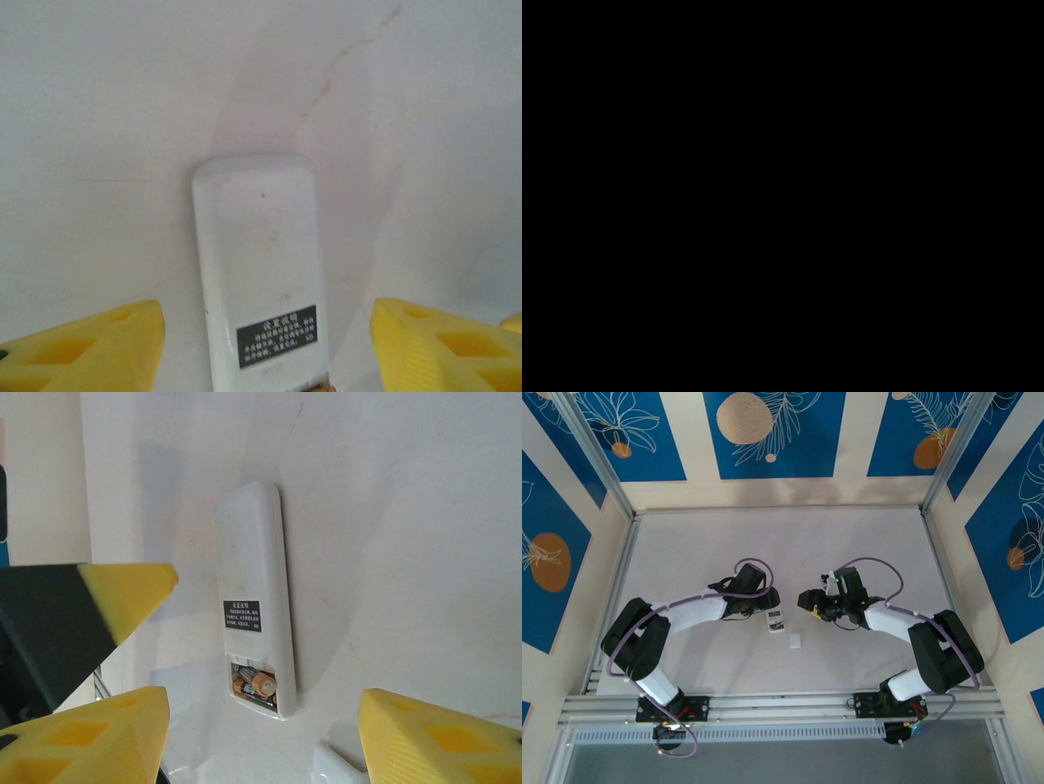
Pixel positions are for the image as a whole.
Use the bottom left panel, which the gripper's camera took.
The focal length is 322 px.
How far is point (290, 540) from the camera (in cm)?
17.8
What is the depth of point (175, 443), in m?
0.281
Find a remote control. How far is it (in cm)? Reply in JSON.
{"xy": [253, 588], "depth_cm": 17.9}
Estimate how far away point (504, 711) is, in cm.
10.5
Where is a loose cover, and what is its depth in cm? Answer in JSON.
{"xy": [339, 764], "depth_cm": 15.7}
